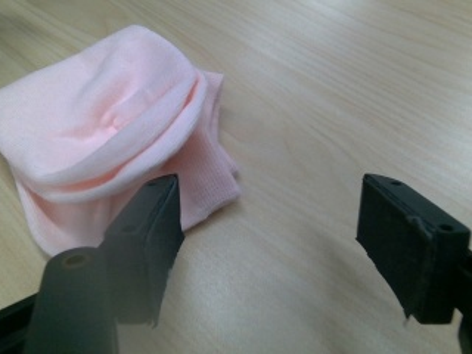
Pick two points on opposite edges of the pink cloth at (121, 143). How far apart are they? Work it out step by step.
Real size ≈ 8.9 cm
Endpoints: (17, 191), (219, 99)
Apparent size = √((219 − 17)² + (191 − 99)²) = 222 px
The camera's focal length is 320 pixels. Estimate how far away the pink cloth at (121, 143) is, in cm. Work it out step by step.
Distance = focal length × real size ÷ apparent size = 320 × 8.9 ÷ 222 = 12.8 cm
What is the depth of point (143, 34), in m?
0.147
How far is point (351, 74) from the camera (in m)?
0.180
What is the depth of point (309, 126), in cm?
15.5
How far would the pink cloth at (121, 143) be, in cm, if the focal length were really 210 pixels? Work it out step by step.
Distance = focal length × real size ÷ apparent size = 210 × 8.9 ÷ 222 = 8.4 cm
